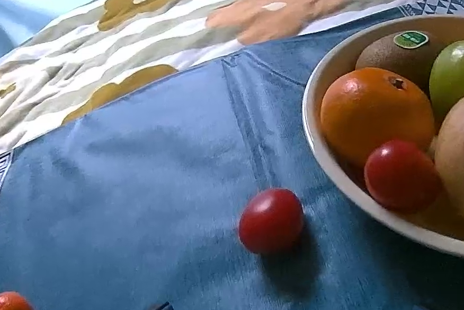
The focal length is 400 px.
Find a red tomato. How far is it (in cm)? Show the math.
Position in the image: (271, 220)
Edges: (239, 221), (303, 221)
Apparent size = 303 − 239 = 64 px
Physical size ≈ 3.0 cm
Distance = focal length × physical size / apparent size = 400 × 3.0 / 64 = 18.8 cm
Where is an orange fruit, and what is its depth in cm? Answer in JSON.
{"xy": [368, 108], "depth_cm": 17.5}
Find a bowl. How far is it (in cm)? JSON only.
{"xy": [438, 227], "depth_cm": 15.5}
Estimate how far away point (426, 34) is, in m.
0.22
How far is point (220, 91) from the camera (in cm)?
28.5
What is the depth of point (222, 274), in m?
0.19
